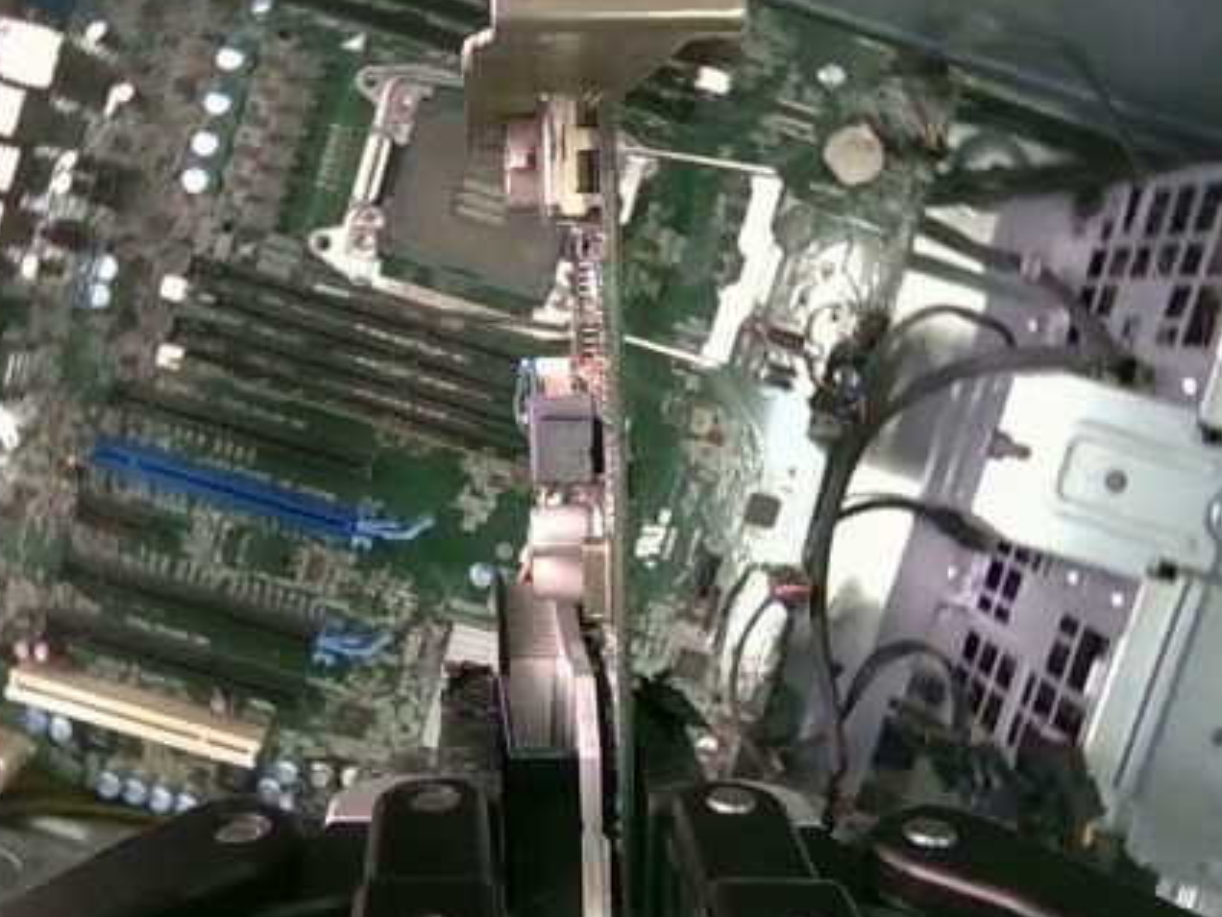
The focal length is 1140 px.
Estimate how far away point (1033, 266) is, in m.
0.395
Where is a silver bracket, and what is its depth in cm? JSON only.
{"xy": [1102, 477], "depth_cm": 30.6}
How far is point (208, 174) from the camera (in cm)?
37.3
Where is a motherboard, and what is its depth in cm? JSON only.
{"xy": [243, 511], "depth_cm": 38.2}
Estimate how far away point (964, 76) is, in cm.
38.3
